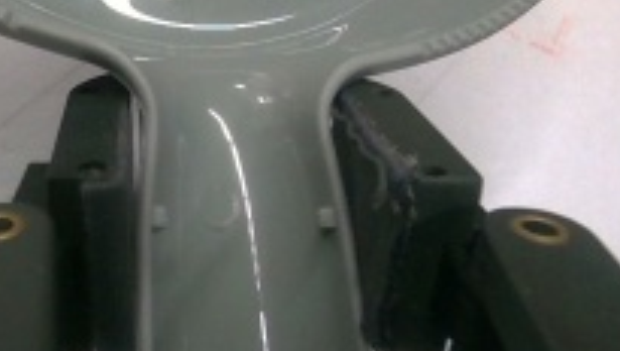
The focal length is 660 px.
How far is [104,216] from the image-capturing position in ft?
0.253

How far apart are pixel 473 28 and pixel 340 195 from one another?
4.4 centimetres

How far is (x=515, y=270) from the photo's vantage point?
7.6 cm

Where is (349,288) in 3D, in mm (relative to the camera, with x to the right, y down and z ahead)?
(5, 15, 90)

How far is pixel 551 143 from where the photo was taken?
24.2 cm

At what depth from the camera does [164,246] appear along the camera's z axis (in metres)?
0.089

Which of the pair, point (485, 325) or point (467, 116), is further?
point (467, 116)

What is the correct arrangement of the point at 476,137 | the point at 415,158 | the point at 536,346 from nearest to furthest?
the point at 536,346
the point at 415,158
the point at 476,137

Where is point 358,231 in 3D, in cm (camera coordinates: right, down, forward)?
(0.6, 0.8, 9.3)

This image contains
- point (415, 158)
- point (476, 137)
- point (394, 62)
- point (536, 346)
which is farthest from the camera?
point (476, 137)

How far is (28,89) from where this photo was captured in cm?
19.9

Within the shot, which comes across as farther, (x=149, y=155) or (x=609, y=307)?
(x=149, y=155)

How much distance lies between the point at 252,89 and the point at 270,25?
27 mm

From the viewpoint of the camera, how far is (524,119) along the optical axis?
24.5cm

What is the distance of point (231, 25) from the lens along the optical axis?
0.124m

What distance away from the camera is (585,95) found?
0.257 m

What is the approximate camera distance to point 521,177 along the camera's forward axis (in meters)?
0.233

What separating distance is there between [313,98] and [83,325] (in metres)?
0.049

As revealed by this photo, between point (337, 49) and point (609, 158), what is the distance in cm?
16.2

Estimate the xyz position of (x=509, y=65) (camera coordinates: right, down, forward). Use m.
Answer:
(0.070, -0.040, 0.255)

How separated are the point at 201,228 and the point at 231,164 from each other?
11 millimetres

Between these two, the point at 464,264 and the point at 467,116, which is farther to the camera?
the point at 467,116
